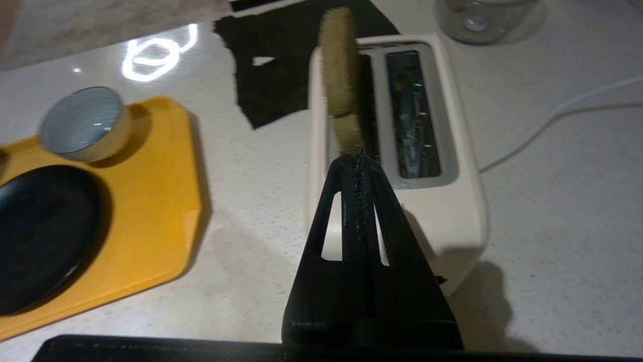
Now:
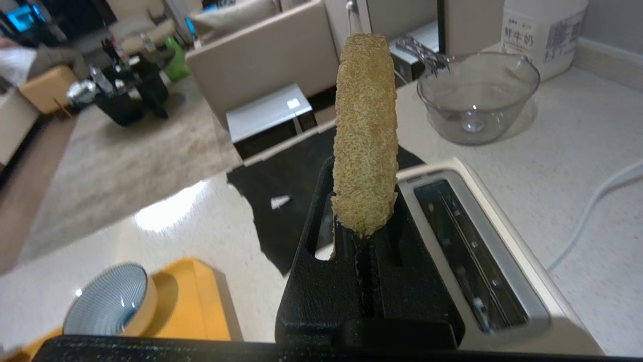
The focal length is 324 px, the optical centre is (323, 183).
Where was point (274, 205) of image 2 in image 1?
[257, 62]
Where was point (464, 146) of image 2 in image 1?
[459, 43]
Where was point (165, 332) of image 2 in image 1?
[137, 158]
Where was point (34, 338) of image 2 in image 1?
[13, 140]
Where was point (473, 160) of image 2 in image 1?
[462, 59]
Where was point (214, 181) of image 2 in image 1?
[200, 27]
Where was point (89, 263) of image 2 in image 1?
[65, 84]
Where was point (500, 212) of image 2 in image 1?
[455, 88]
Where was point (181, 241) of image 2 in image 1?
[159, 80]
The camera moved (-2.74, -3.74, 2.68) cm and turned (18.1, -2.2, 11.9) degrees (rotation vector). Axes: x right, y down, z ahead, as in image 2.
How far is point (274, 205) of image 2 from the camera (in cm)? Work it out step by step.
Same point in image 1: (257, 62)
Lens distortion: small
Corrected for the turn = (257, 62) rotated by (-18.1, 2.2, -11.9) degrees = (261, 183)
Shift in y = 183 - 205 = -22 px
Pixels from centre = 183 - 183 = 0 px
Depth = (focal length × move down - pixels from centre × move ahead) / shift = (324 × (-3.74) - 0 × 2.68) / (-22) = (-1211.76 - 0) / (-22) = -1211.76 / (-22) = 55.1 cm
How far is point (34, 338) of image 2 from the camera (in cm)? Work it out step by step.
Same point in image 1: (13, 140)
Lens distortion: small
Corrected for the turn = (13, 140) rotated by (-18.1, 2.2, -11.9) degrees = (33, 307)
Shift in y = 307 - 338 = -31 px
Pixels from centre = 307 - 183 = 124 px
Depth = (focal length × move down - pixels from centre × move ahead) / shift = (324 × (-3.74) - 124 × 2.68) / (-31) = (-1211.76 - 332.32) / (-31) = -1544.08 / (-31) = 49.8 cm
